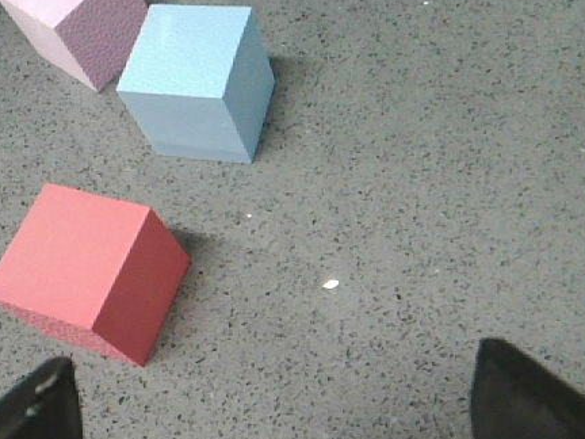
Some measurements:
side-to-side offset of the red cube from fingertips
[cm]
left by 8.4cm

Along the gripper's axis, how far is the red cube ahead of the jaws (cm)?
17.3cm

